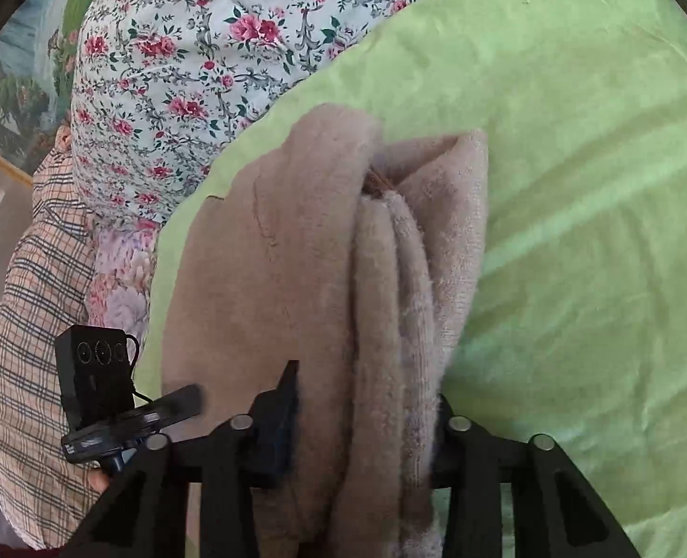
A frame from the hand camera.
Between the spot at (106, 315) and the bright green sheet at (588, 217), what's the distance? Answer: 80.4 centimeters
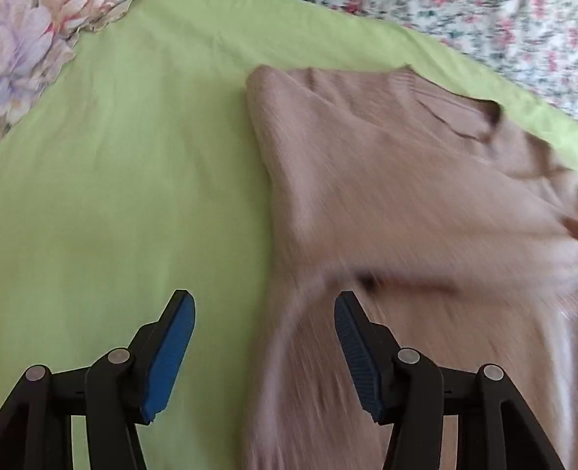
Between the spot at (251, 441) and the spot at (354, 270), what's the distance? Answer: 10.8 centimeters
